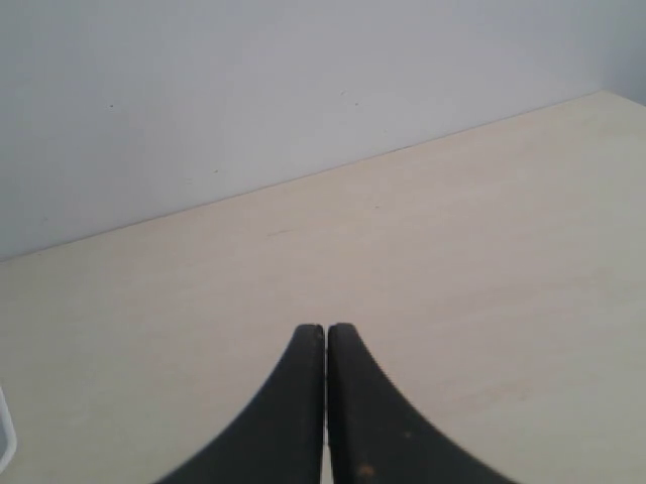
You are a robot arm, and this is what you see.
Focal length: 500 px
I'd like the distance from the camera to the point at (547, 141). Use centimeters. Approximately 55.2 cm
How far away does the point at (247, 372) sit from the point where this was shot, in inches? Approximately 14.8 in
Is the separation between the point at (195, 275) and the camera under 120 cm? Yes
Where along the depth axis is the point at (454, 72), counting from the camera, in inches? Approximately 23.0 in
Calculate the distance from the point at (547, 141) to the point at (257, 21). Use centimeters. Approximately 33.8 cm
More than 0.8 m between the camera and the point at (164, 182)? No
